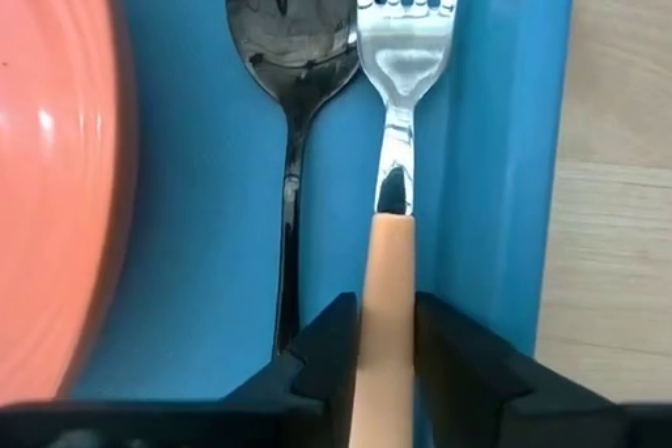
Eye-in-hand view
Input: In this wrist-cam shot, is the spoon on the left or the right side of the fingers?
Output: Left.
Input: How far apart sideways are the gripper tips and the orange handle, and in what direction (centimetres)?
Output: Left by 0.3 centimetres.
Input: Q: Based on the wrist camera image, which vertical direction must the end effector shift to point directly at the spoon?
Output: Up.
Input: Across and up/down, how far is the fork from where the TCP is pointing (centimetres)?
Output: Right by 0.3 centimetres; up by 6.5 centimetres.
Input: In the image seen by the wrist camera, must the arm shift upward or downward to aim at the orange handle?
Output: Down.
